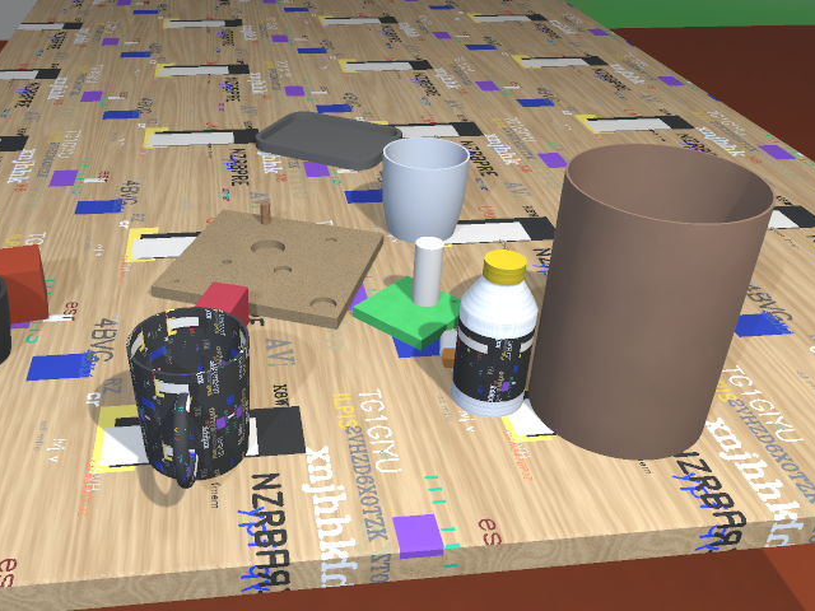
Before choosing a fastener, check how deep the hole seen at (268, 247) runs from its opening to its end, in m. 0.009
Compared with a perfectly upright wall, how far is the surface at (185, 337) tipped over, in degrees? 2
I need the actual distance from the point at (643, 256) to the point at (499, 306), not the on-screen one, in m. 0.110
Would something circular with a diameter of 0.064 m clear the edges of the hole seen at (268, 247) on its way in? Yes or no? no
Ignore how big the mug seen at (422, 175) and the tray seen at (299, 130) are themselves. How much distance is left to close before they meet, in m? 0.105
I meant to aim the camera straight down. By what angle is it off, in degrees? 58
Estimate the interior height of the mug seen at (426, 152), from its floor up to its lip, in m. 0.082
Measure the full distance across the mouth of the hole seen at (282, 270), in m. 0.018
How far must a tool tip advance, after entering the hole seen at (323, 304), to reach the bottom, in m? 0.005
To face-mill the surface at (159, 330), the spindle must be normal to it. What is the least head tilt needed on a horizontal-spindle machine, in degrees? 1
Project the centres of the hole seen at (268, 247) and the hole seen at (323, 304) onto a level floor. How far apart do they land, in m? 0.119
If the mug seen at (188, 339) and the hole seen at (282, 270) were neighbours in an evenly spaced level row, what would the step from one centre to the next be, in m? 0.241
